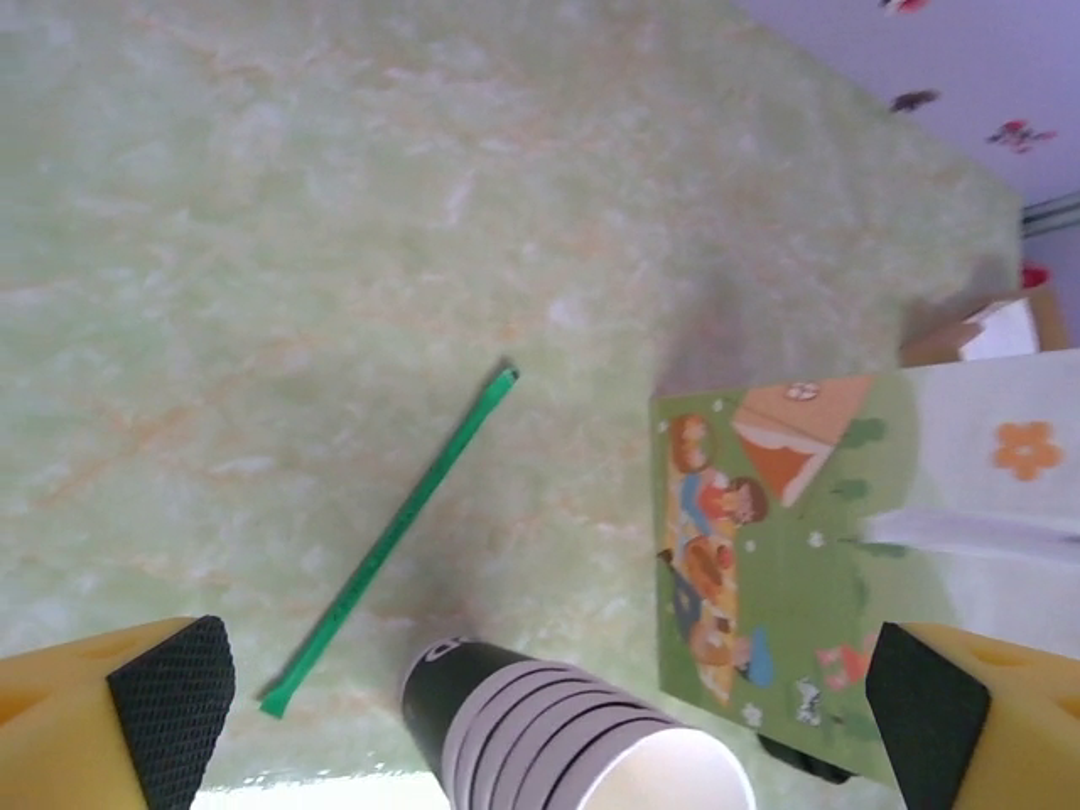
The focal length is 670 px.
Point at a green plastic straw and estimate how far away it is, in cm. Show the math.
Location: (275, 701)
Endpoints: (267, 713), (510, 364)
Size in pixels = √((510 − 267)² + (713 − 364)²) = 425 px
Actual size ≈ 23.5 cm
Depth = focal length × actual size / size in pixels = 670 × 23.5 / 425 = 37.0 cm
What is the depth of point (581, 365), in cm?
45.6
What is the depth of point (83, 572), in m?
0.306
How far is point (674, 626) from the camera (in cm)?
46.1
